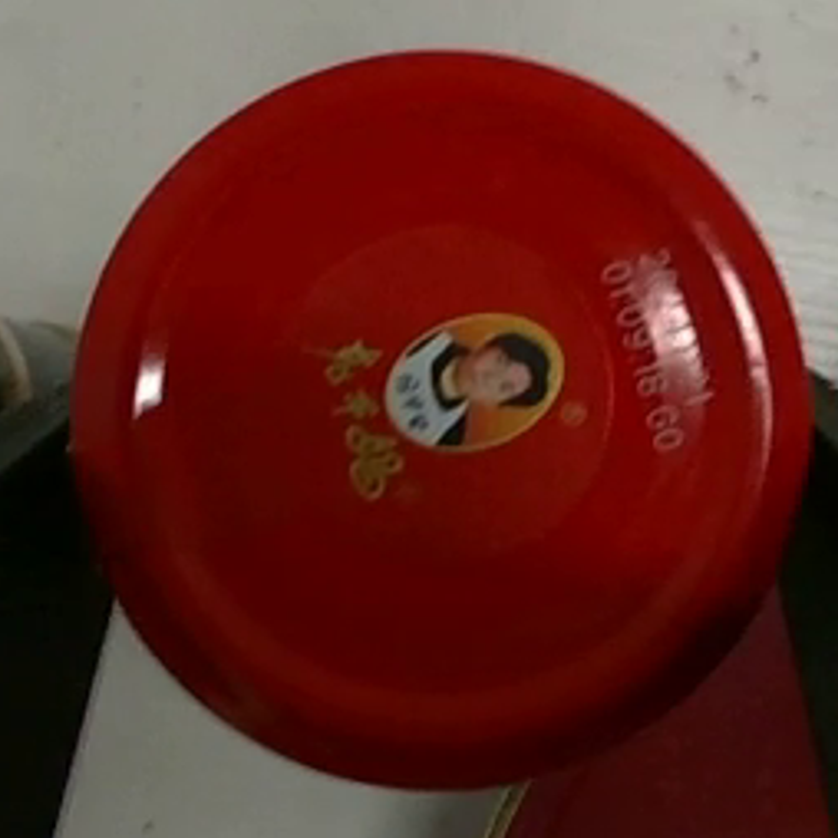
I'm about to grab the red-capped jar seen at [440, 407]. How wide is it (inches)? 2.5 inches
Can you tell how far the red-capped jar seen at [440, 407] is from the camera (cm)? 11.4 centimetres
